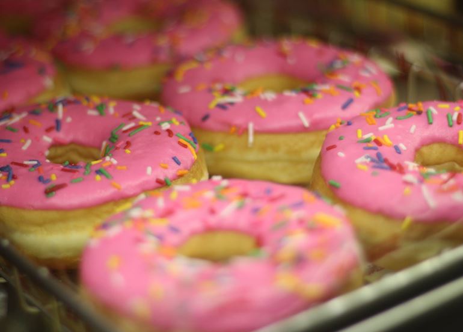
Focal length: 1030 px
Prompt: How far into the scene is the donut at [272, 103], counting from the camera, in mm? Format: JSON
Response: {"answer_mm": 395}

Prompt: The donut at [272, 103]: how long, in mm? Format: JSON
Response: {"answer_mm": 88}

